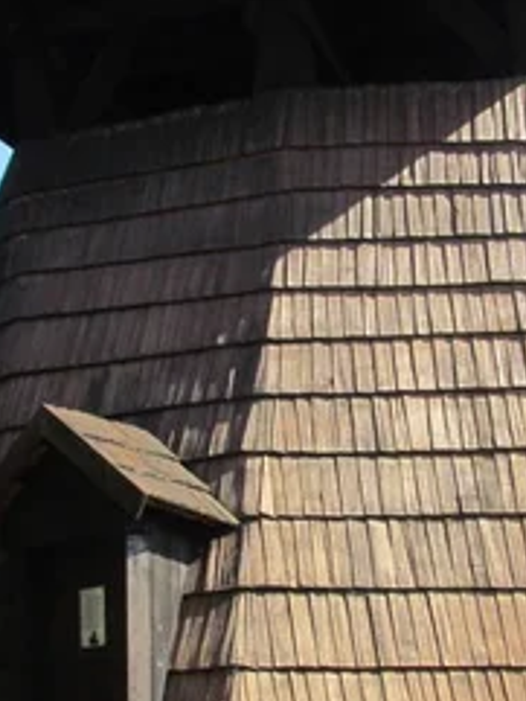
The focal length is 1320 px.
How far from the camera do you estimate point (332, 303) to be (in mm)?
7265

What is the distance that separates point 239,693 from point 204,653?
34 cm

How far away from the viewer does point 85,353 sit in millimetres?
7745

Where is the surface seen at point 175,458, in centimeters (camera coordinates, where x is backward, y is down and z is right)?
(-693, 57, -46)

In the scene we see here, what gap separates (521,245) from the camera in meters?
7.47

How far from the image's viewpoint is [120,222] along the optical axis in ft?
26.8

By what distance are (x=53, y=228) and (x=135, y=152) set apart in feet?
2.30

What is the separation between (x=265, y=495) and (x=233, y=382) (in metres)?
0.74

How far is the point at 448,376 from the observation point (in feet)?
23.2

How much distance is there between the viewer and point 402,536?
658 cm

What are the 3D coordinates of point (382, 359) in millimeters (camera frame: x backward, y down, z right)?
(-7093, 50, 639)

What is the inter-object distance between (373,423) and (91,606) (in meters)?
1.77

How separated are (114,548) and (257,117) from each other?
282 centimetres

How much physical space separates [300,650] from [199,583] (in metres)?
0.65

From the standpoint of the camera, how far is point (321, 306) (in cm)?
725

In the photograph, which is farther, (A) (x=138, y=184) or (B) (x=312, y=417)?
(A) (x=138, y=184)

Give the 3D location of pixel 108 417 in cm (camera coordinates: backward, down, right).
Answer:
(-737, 38, -86)

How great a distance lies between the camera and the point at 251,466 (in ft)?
22.1

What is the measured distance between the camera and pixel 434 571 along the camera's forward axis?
6.50 m

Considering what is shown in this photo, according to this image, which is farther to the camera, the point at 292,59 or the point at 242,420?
the point at 292,59
